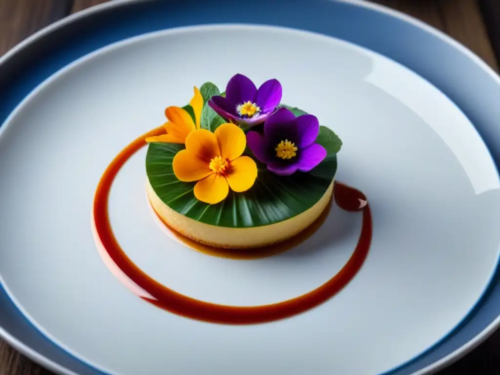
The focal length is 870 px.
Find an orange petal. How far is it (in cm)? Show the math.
Pixel: (197, 106)
Edge pixels: (196, 87), (198, 128)
Apparent span = √((198 - 196)² + (128 - 87)²) = 41 px
True span ≈ 1.8 cm
Depth = focal length · true span / apparent span = 870 · 1.8 / 41 = 38.2 cm
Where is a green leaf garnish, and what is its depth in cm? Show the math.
Pixel: (248, 203)
Edge pixels: (153, 189), (326, 189)
Apparent span = 326 - 153 = 173 px
True span ≈ 7.2 cm
Depth = focal length · true span / apparent span = 870 · 7.2 / 173 = 36.2 cm
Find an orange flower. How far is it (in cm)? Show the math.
Pixel: (215, 163)
Edge pixels: (172, 164), (254, 162)
Apparent span = √((254 - 172)² + (164 - 162)²) = 82 px
True span ≈ 3.4 cm
Depth = focal length · true span / apparent span = 870 · 3.4 / 82 = 36.1 cm
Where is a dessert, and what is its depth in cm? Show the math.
Pixel: (240, 167)
Edge pixels: (147, 170), (336, 162)
Apparent span = √((336 - 147)² + (170 - 162)²) = 189 px
True span ≈ 7.9 cm
Depth = focal length · true span / apparent span = 870 · 7.9 / 189 = 36.4 cm
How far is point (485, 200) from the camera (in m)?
0.380
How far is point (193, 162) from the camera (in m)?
0.357
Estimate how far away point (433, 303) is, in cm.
34.6
